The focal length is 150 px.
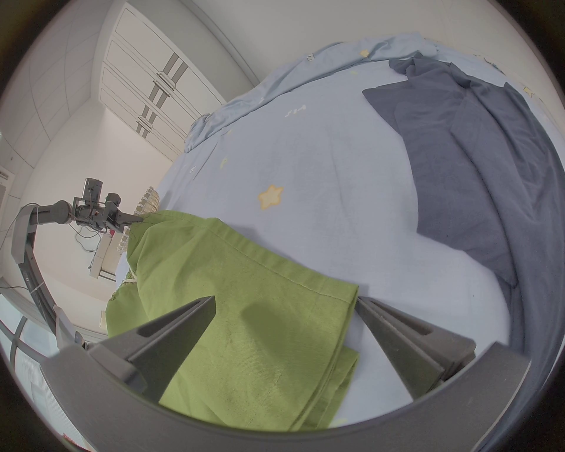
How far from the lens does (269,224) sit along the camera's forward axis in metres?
0.156

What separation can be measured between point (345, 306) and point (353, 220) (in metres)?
0.065

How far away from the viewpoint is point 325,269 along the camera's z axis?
106 millimetres

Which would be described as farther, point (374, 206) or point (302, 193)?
point (302, 193)

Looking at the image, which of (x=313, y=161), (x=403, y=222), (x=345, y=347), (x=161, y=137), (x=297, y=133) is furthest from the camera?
(x=161, y=137)

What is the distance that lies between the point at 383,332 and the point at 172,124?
6.661ft

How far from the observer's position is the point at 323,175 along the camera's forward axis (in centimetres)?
15.3

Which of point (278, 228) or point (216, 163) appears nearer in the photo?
point (278, 228)

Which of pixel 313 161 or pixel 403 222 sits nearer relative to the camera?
pixel 403 222

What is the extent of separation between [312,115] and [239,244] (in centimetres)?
25.2

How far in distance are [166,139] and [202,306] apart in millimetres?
2225

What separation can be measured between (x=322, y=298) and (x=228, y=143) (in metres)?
0.454

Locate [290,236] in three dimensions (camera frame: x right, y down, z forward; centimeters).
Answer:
(0.7, 0.9, 13.6)

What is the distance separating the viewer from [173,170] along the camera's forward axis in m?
0.764

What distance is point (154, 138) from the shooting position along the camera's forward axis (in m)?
1.421

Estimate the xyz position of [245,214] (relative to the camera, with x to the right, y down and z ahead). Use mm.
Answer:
(-46, -15, 185)

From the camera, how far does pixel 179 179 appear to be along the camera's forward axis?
525 mm

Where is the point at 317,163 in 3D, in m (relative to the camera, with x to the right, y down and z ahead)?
(0.040, -0.072, 0.166)

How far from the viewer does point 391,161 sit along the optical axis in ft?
0.389

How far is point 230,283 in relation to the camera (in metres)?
0.117

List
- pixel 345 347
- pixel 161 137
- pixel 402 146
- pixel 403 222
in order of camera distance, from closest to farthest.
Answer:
pixel 345 347 → pixel 403 222 → pixel 402 146 → pixel 161 137

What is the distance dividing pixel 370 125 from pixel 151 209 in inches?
24.40

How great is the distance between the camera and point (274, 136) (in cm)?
25.8
